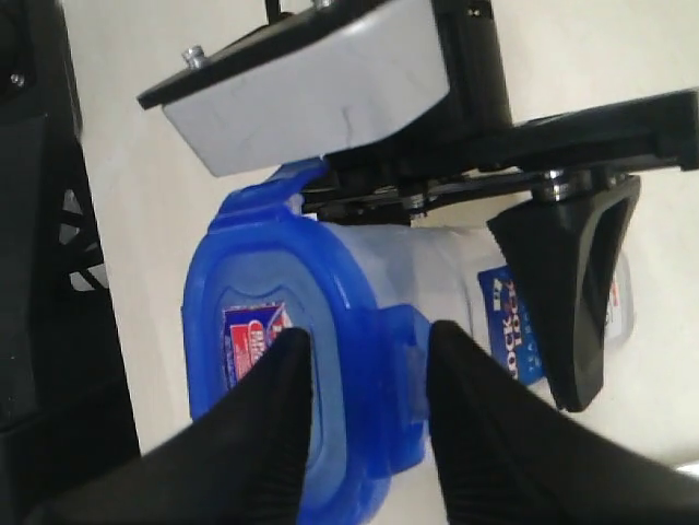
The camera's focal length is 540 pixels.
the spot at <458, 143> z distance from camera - 5 inches
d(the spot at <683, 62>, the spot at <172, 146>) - 11 inches
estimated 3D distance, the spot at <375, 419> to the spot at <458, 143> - 3 inches
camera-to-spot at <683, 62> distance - 10 inches
